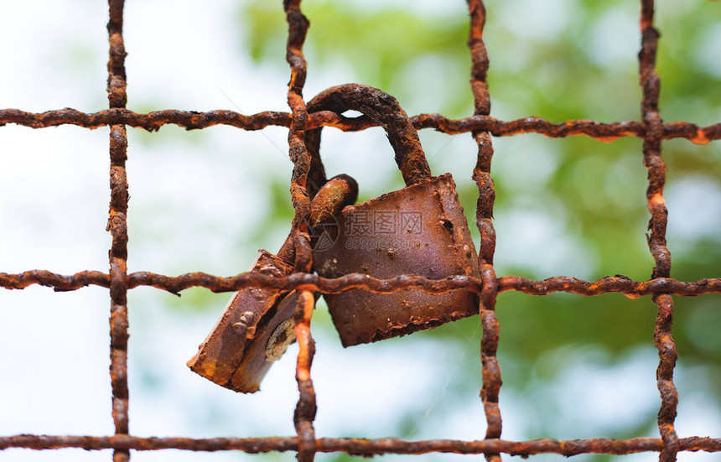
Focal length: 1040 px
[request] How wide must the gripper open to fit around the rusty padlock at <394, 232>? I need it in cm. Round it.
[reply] Looks like 4 cm.
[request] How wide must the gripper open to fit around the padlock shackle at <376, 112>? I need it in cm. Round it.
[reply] Looks like 3 cm.
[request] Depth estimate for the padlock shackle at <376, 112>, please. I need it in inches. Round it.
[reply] That's 11 in.
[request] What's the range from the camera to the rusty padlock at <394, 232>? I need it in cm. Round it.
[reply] The camera is 28 cm from the rusty padlock at <394, 232>.
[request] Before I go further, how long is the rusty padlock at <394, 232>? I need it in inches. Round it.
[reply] around 3 in
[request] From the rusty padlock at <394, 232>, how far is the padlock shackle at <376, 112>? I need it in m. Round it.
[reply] ~0.03 m
